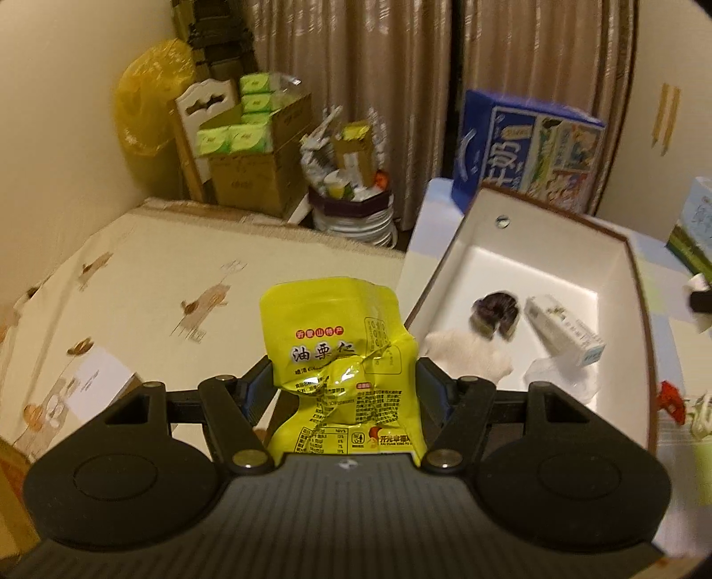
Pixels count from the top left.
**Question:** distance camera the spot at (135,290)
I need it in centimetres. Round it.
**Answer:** 85

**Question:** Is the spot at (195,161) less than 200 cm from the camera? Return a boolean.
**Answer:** true

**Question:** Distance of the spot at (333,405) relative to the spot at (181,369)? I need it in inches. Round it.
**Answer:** 26

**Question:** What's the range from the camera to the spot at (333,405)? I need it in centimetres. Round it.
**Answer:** 12

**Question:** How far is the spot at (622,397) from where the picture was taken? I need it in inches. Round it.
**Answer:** 9

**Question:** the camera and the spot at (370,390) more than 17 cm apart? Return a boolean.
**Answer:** false

